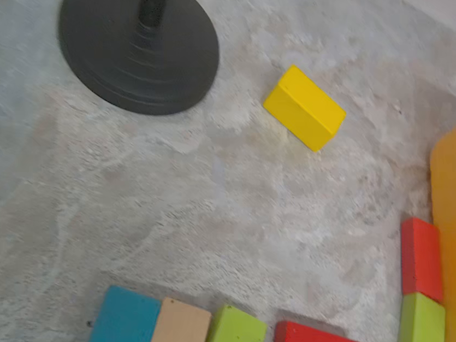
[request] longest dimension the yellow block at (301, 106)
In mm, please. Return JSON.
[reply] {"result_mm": 54}
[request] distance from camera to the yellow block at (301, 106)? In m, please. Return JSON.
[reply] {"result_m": 0.269}
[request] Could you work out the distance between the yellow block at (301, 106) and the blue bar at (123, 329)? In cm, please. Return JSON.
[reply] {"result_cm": 18.2}
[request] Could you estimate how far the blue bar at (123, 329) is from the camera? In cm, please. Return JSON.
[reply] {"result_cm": 18.3}
